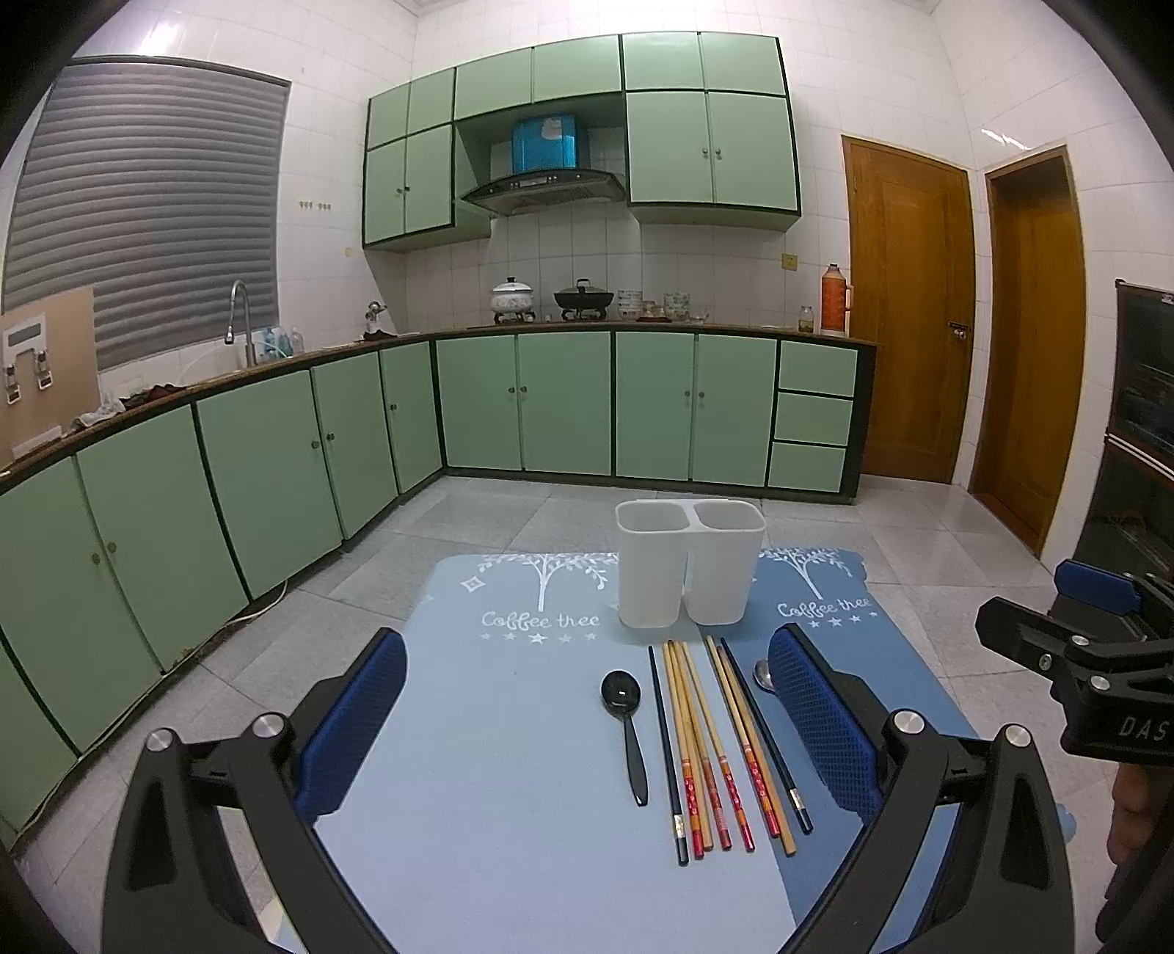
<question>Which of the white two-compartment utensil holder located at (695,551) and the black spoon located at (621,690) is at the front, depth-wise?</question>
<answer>The black spoon.</answer>
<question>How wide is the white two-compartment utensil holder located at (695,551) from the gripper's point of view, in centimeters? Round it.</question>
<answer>14 cm.</answer>
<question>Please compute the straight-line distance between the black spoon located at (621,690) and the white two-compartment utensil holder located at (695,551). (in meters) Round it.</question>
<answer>0.15 m.</answer>
